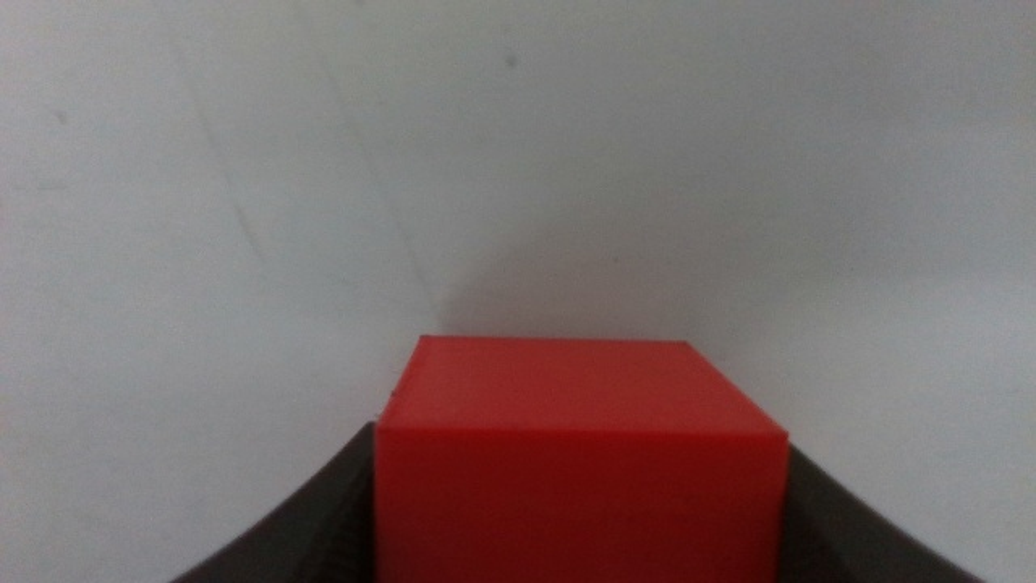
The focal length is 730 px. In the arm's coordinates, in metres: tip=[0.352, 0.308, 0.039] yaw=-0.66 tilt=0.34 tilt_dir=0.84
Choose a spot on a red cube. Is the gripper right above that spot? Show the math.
Red cube: at (580, 460)
Going straight down, the gripper lands at: (559, 485)
Offset right in the image ≈ 0.001 m
Offset up in the image ≈ 0.010 m
Image right, in the arm's axes = (cos(yaw), sin(yaw)) = (cos(-0.66), sin(-0.66)) = (0.790, -0.613)
Image up, in the arm's axes = (-sin(yaw), cos(yaw)) = (0.613, 0.790)
Move = offset right * image right + offset up * image up = 0.001 * (0.790, -0.613) + 0.010 * (0.613, 0.790) = (0.007, 0.007) m
New position = tip + move = (0.352, 0.308) + (0.007, 0.007) = (0.359, 0.315) m
Distance to move = sqrt(0.007^2 + 0.007^2) = 0.010 m
Lined up (within 0.02 m)? 0.010 < 0.02, so yes
